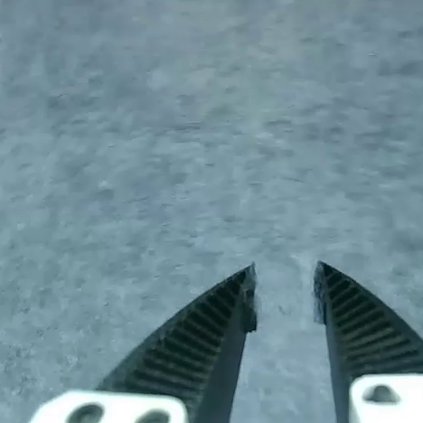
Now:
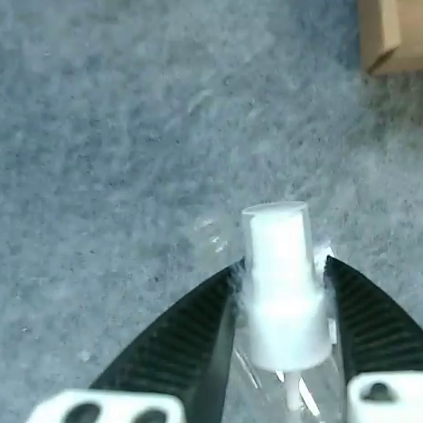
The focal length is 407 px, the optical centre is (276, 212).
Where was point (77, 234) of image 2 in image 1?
[336, 208]
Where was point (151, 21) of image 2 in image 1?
out of view
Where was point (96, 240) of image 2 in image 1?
[352, 218]
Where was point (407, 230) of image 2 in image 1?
out of view
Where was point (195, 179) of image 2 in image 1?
out of view
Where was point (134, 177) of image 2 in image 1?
[407, 169]
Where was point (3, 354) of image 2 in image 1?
hidden
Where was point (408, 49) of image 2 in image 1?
out of view
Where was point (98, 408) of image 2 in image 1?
on the gripper
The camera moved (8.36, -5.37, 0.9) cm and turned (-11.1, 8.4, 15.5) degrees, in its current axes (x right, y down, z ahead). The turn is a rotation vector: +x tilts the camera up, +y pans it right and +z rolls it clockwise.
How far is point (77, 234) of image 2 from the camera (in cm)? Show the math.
Same point in image 1: (336, 208)
Lens distortion: small
Without the rotation = (336, 208) rotated by (11.1, -8.4, -15.5) degrees = (263, 121)
Shift in x = 263 − 77 = 186 px
Pixels from centre = 263 − 276 = -13 px
Depth = (focal length × move right − pixels from centre × move ahead) / shift = (407 × 8.36 − (-13) × 0.9) / 186 = (3402.52 − (-11.7)) / 186 = 3414.22 / 186 = 18.4 cm
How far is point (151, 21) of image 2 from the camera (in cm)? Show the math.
Same point in image 1: out of view, so can't triangulate
Depth by eye ≈ 17.0 cm
